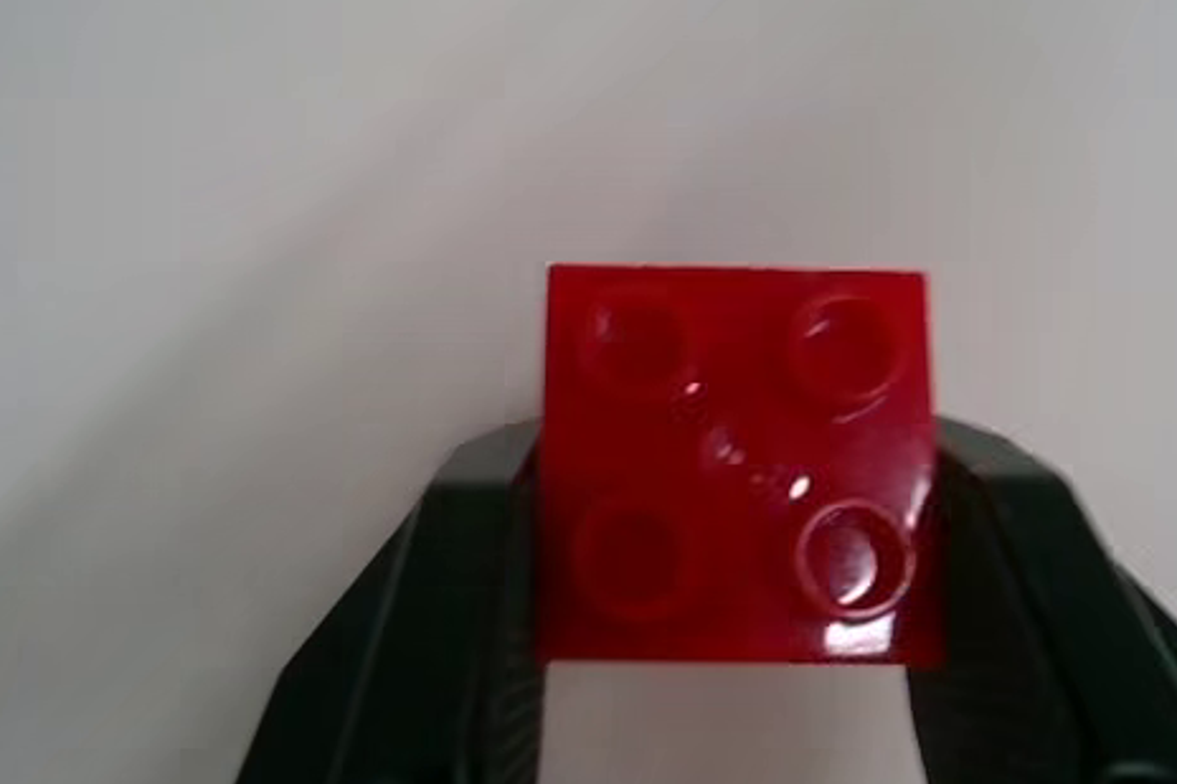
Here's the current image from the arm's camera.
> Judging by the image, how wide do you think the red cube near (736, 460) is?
about 3.2 cm
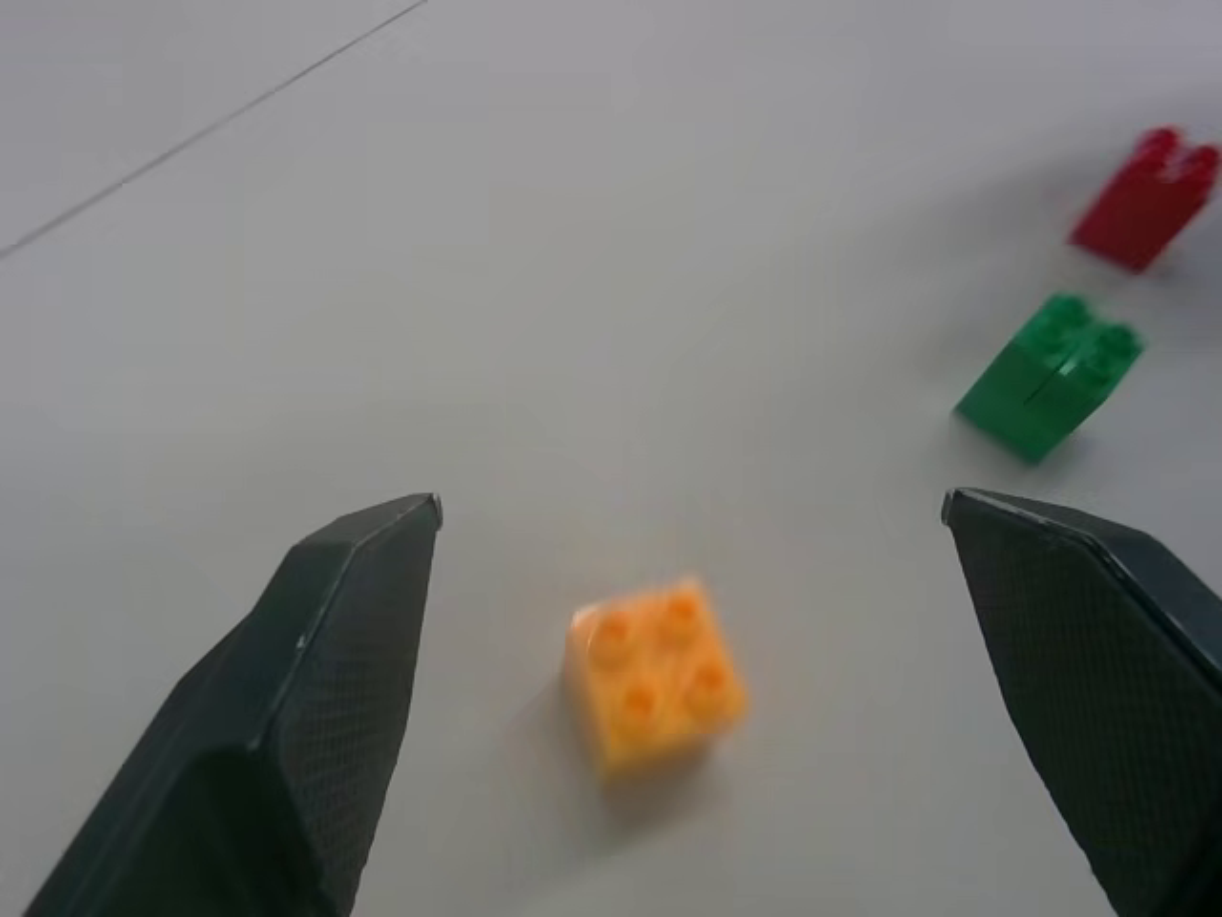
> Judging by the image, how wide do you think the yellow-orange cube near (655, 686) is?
about 3.5 cm
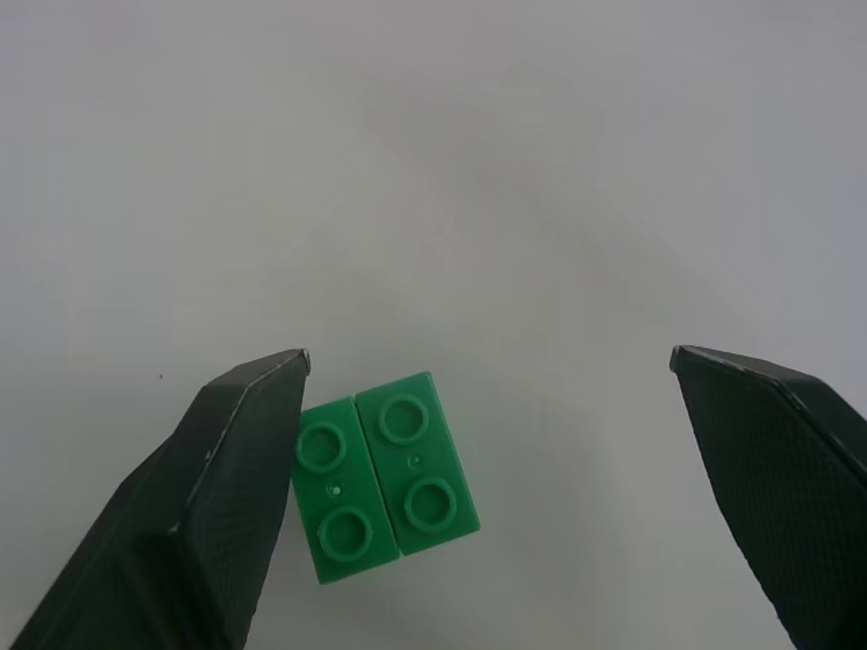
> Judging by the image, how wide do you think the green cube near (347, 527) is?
about 1.5 cm
